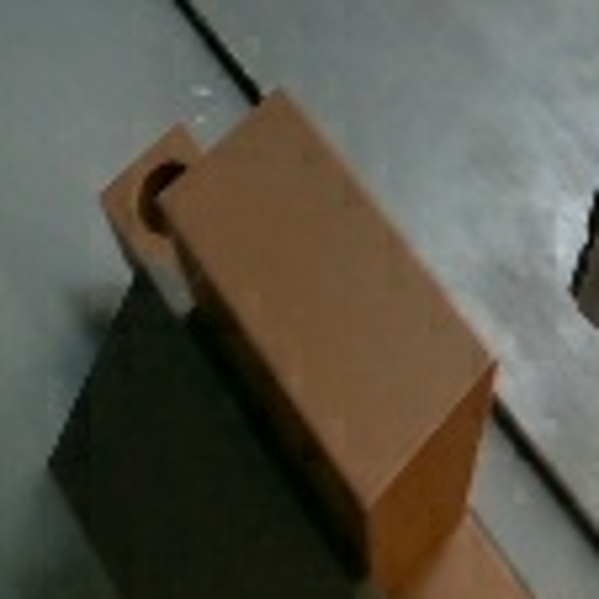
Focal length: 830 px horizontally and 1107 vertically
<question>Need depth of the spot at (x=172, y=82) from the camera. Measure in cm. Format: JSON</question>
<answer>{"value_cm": 41.1}</answer>
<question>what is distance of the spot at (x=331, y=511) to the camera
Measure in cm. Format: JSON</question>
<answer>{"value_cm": 16.0}</answer>
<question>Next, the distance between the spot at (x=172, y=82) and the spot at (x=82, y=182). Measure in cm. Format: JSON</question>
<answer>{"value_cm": 12.2}</answer>
